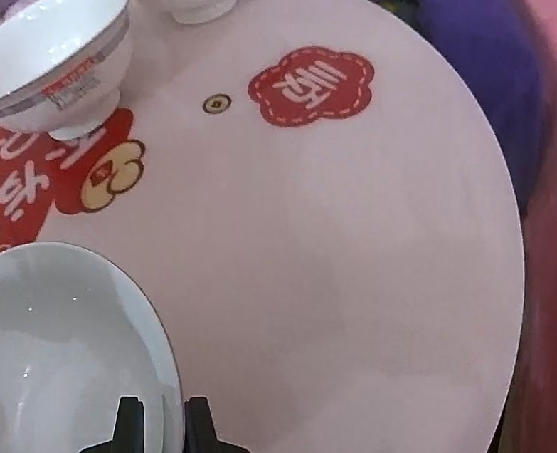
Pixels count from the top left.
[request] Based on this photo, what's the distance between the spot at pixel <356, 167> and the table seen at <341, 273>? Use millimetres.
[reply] Around 54 mm.
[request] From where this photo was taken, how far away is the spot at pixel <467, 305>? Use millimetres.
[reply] Around 156 mm.
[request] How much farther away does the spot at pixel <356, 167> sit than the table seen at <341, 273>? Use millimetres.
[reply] Around 28 mm.
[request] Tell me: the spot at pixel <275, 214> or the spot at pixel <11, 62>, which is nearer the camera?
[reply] The spot at pixel <275, 214>.
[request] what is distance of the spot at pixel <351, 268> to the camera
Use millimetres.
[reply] Around 173 mm.
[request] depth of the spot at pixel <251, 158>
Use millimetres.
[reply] Around 214 mm.
